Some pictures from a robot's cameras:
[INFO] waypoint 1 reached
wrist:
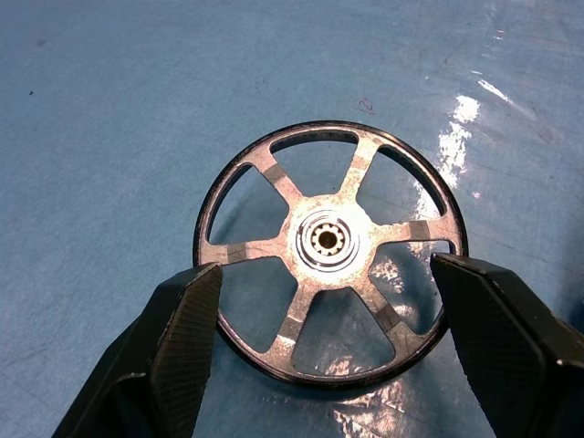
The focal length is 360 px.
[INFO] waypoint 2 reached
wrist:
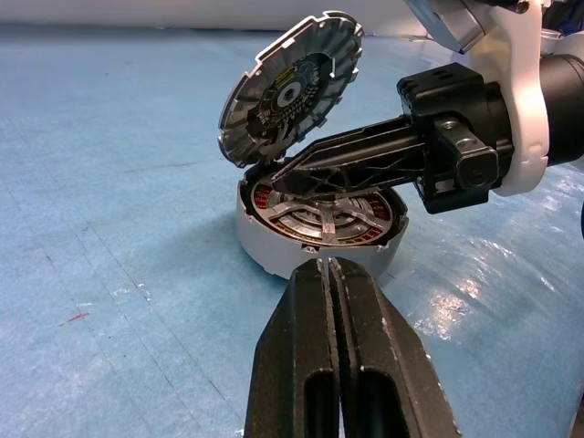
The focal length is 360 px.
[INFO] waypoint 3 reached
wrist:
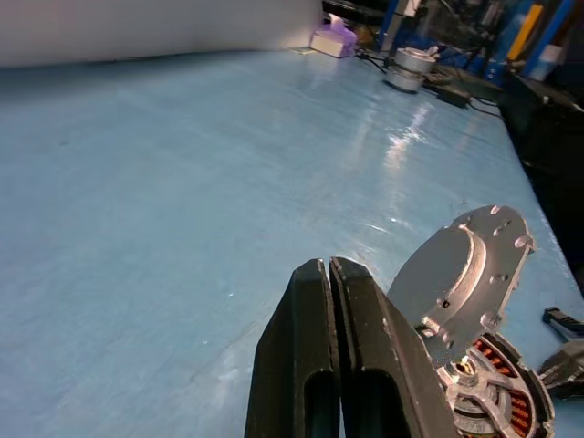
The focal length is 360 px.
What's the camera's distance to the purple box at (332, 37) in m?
0.926 meters
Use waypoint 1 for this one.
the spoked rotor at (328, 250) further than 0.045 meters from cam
yep
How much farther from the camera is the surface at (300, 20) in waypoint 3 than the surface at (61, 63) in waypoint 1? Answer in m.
0.640 meters
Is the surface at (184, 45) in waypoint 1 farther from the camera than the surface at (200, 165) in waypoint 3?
nope
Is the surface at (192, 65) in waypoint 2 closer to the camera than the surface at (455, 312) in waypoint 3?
nope
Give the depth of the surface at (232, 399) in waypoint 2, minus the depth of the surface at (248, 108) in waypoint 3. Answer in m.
-0.384 meters
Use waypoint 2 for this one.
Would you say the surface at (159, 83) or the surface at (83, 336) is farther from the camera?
the surface at (159, 83)
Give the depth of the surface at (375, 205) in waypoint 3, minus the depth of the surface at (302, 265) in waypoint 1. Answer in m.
0.284 meters
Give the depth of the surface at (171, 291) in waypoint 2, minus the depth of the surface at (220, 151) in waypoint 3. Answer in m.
-0.232 meters
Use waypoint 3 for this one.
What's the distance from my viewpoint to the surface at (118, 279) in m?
0.242 meters
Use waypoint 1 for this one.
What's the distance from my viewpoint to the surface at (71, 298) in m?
0.148 meters
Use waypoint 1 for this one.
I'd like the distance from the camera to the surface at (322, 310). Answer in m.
0.137 meters
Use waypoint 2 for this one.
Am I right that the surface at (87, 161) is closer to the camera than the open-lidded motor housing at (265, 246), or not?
nope
